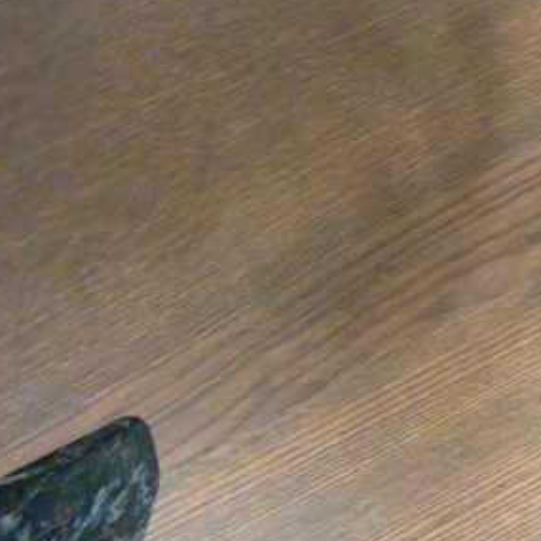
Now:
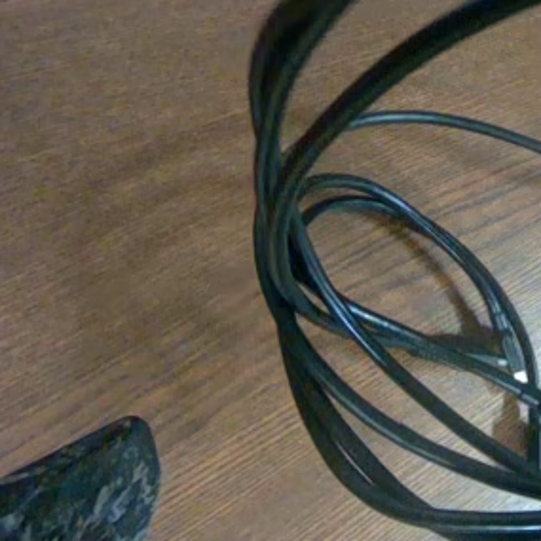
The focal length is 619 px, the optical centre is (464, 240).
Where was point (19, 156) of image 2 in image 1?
[139, 99]
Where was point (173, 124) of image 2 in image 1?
[288, 50]
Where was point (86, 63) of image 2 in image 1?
out of view
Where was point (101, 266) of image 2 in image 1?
[219, 215]
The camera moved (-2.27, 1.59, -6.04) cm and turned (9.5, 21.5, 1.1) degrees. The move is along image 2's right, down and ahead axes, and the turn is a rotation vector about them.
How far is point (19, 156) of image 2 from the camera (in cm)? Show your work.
Match in image 1: (139, 99)
Lens distortion: too large to triangulate
Depth ≈ 22.1 cm
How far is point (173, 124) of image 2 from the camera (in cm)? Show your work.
Match in image 1: (288, 50)
Lens distortion: small
Corrected for the turn = (288, 50) rotated by (-9.5, -21.5, -1.1) degrees = (2, 138)
Disparity in x = 2 - 173 = -171 px
Pixels from centre = 2 - 464 = -462 px
Depth = (focal length · move right - pixels from centre · move ahead) / disparity = (619 · (-2.27) - (-462) · (-6.04)) / (-171) = (-1405.13 - 2790.48) / (-171) = -4195.61 / (-171) = 24.5 cm
